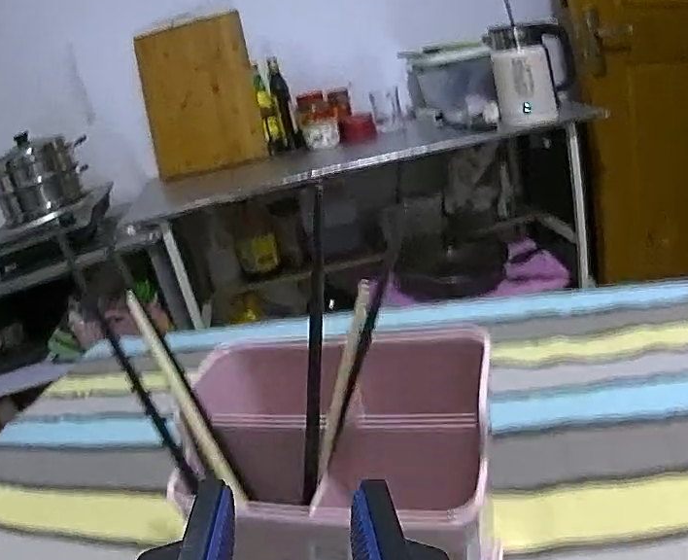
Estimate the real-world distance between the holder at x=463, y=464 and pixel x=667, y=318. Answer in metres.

Approximately 0.37m

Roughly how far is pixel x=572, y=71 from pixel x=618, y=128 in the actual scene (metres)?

Approximately 0.27m

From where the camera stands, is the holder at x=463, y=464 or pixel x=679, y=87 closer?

The holder at x=463, y=464

